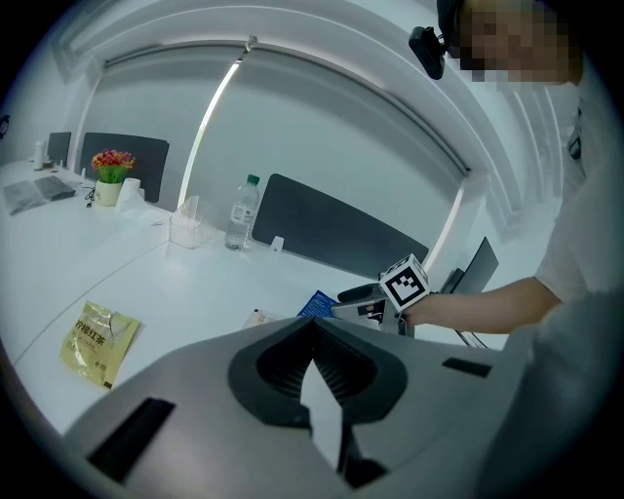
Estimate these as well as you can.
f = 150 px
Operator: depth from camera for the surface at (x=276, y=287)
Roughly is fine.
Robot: The surface at (x=276, y=287) sits about 13 in away.
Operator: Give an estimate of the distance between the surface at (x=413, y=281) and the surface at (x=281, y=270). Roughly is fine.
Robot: They're about 13 in apart.
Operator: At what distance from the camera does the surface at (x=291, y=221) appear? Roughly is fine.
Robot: The camera is 19 in from the surface at (x=291, y=221).
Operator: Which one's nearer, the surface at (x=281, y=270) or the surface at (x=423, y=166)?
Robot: The surface at (x=281, y=270), I think.
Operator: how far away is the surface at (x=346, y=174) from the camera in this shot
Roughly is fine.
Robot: It's roughly 29 in from the lens.
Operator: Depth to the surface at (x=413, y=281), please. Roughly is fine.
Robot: It's roughly 8 in from the lens.
